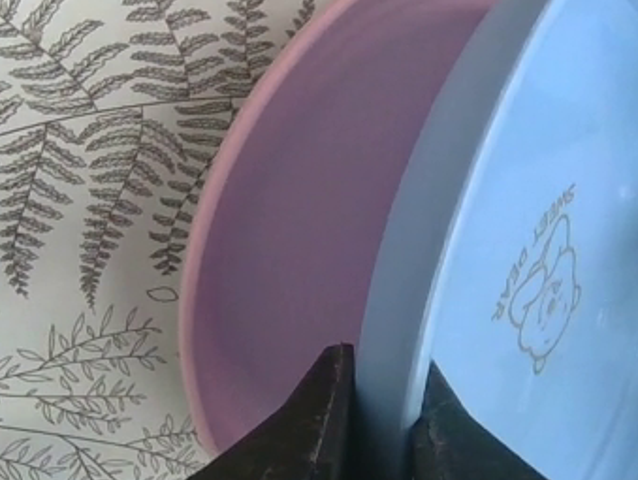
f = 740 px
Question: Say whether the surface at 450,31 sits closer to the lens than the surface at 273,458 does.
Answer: no

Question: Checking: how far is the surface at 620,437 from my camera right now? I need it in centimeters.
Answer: It's about 23.9 centimeters away.

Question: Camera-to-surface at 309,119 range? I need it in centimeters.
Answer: About 19.1 centimeters from the camera.

